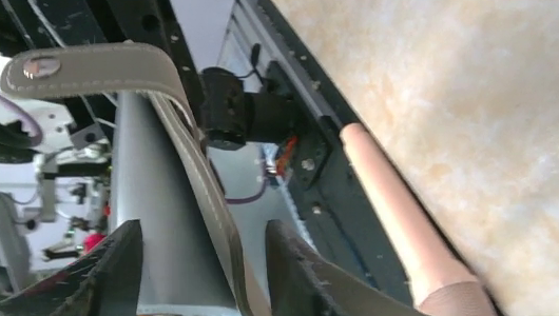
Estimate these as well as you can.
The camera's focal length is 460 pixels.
| depth to pixel (169, 25) | 22.6 centimetres |
| viewer distance to pixel (516, 45) | 32.8 centimetres |
| farther from viewpoint pixel (297, 92) vs pixel (508, 258) | pixel (297, 92) |
| pixel (419, 58) z-depth | 40.6 centimetres |
